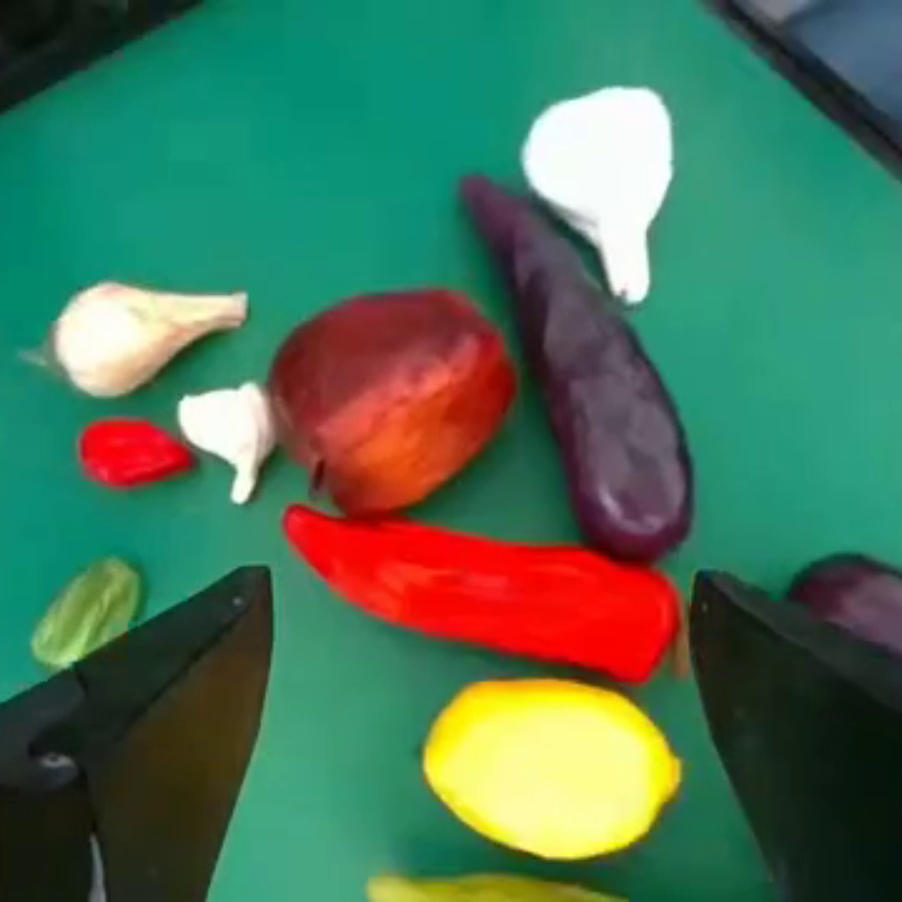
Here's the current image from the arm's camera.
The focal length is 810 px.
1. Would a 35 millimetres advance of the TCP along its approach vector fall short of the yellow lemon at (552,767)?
yes
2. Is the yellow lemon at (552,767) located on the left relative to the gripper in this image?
no
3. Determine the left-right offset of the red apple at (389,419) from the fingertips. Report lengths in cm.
1.8 to the left
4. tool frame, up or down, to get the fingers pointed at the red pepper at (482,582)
down
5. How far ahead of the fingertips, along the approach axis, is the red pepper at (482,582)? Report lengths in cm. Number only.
12.1
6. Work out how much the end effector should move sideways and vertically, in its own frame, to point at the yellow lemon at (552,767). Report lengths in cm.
2.5 to the right and 9.2 down
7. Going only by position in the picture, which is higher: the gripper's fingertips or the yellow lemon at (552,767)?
the gripper's fingertips
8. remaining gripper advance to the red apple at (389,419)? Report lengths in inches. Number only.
5.2
